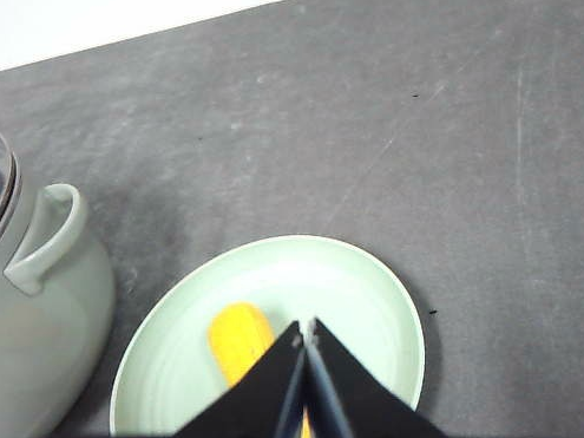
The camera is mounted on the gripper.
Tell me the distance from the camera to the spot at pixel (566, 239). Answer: 35.1 cm
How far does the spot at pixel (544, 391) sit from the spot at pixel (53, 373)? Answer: 29.2 cm
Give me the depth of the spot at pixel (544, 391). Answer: 28.9 cm
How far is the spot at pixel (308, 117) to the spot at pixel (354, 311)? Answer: 24.9 cm
